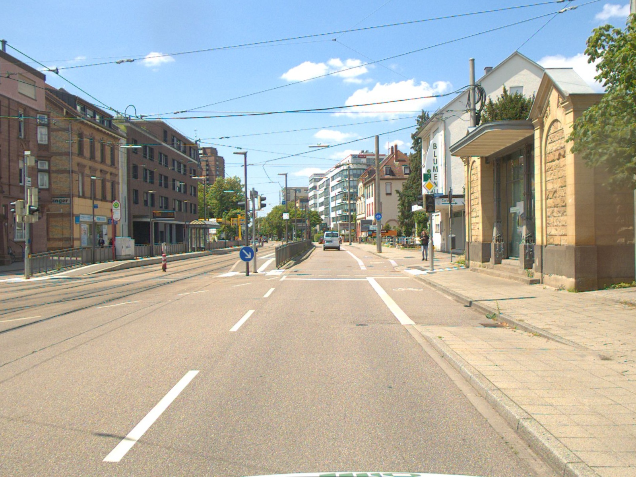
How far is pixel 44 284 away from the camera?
25309 millimetres

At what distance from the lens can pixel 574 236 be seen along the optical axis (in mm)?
15414

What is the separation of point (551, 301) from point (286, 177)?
77.9ft

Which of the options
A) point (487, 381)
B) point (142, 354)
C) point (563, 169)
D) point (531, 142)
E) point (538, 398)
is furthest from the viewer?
point (531, 142)

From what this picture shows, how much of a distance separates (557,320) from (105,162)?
6339cm

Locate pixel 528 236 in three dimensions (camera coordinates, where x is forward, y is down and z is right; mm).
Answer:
(19219, -61, 6376)

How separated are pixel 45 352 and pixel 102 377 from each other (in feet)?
6.73

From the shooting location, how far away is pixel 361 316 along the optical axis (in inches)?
509

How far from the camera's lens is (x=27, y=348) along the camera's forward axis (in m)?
9.44

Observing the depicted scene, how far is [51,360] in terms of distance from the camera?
8236 millimetres

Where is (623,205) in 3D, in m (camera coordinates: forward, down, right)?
(15.13, -0.75, 7.30)

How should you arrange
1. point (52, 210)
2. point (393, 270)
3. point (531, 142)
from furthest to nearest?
1. point (52, 210)
2. point (393, 270)
3. point (531, 142)

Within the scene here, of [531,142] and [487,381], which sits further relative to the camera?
[531,142]

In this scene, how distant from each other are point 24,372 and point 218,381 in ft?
8.21

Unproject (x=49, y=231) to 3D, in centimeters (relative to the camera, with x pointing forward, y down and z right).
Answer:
(5933, -63, -2453)

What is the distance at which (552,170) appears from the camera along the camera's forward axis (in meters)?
17.0

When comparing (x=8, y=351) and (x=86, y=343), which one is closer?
(x=8, y=351)

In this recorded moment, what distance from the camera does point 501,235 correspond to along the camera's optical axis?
74.2ft

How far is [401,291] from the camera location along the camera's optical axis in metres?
19.1

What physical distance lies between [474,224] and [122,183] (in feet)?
185

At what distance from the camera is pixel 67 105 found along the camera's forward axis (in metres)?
60.6

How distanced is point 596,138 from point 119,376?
8.12m

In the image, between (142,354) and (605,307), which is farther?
(605,307)
